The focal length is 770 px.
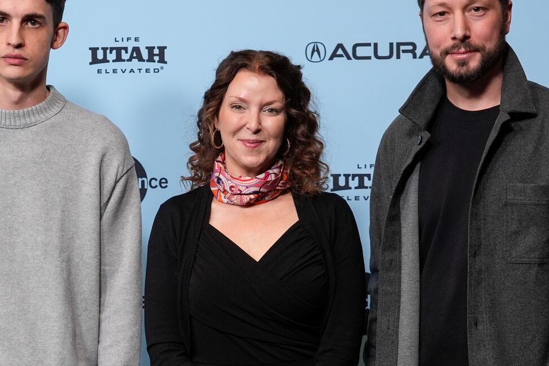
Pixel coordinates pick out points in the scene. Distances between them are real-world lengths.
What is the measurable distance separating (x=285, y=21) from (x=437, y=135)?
1.05 m

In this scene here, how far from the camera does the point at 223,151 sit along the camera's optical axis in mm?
1858

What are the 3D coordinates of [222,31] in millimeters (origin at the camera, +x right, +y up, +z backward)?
(-179, 514, -2653)

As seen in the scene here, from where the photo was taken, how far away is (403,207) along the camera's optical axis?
172 cm

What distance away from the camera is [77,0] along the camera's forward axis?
2.69m

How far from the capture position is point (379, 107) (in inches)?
103

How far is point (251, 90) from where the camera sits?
68.0 inches

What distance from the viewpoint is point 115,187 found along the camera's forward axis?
5.62 ft

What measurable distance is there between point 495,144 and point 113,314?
0.89 metres

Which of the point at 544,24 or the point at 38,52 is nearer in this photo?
the point at 38,52

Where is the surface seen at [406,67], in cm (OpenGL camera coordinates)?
(44, 39, -261)

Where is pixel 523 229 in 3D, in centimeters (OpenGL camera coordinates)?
(50, -9, -157)

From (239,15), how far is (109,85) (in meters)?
0.51

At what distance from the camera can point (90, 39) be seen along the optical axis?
2682 mm

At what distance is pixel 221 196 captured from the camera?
5.75ft

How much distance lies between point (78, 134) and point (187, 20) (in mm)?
1051

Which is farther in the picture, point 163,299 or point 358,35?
point 358,35

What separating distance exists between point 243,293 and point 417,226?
408mm

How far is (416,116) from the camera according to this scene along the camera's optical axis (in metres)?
1.75

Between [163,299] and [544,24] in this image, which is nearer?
[163,299]

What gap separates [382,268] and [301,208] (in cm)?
23
